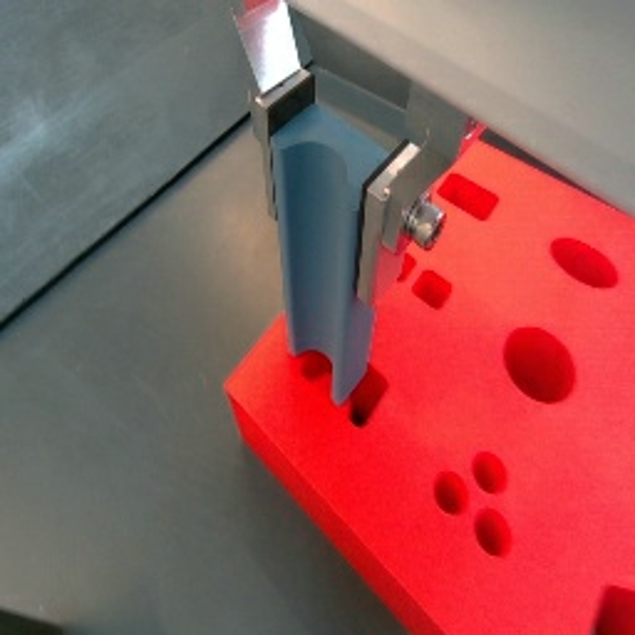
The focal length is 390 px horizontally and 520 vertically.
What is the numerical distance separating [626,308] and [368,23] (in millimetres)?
211

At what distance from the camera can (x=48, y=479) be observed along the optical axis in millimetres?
233

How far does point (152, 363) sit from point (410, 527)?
0.620 feet

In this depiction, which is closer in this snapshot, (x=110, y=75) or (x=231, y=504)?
(x=231, y=504)

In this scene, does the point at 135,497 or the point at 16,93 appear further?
the point at 16,93

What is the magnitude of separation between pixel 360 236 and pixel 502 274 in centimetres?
14.3

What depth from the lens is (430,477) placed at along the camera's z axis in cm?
17.4

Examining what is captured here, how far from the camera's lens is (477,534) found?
6.80 inches

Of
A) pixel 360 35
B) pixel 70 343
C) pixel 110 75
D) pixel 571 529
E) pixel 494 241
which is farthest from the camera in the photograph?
pixel 110 75

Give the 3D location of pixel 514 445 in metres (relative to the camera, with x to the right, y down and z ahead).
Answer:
(0.095, 0.045, 0.179)

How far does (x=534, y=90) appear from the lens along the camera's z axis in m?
0.063

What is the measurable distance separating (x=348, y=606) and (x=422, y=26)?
0.195 m

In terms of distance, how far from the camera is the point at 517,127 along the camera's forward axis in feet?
0.220

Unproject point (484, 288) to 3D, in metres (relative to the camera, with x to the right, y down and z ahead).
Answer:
(0.100, -0.012, 0.221)

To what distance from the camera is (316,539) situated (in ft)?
0.692

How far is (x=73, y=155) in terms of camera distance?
1.034 feet

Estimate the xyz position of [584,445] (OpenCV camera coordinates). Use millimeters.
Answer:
(127, 44, 177)

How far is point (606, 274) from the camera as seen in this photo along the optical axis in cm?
22.9

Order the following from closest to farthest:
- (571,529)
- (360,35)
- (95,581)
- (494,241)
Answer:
(360,35) < (571,529) < (95,581) < (494,241)

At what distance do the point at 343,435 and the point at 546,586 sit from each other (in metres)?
0.093

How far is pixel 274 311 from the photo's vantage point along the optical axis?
0.283 m

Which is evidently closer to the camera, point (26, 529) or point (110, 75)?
point (26, 529)

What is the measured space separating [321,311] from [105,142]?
261mm
